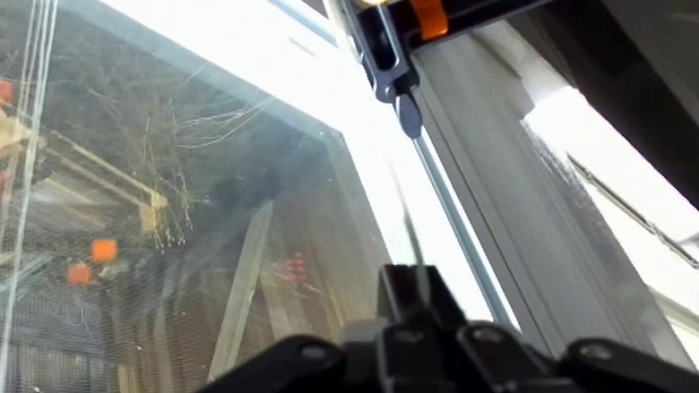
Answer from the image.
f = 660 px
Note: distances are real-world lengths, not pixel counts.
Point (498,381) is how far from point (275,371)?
about 0.037 meters

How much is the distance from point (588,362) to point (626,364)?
about 0.007 meters

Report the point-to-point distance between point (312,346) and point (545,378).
about 0.040 meters

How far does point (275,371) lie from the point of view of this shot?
about 0.111 meters

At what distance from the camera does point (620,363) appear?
about 0.120 meters

